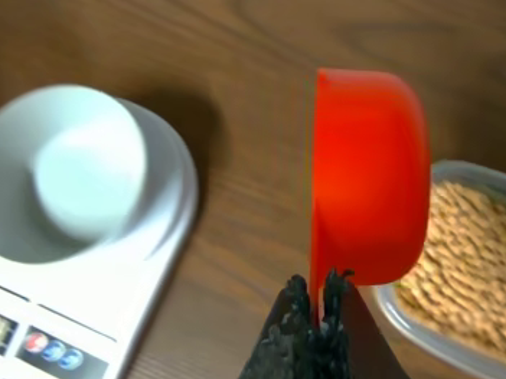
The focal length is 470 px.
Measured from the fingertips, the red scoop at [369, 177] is 3cm away.
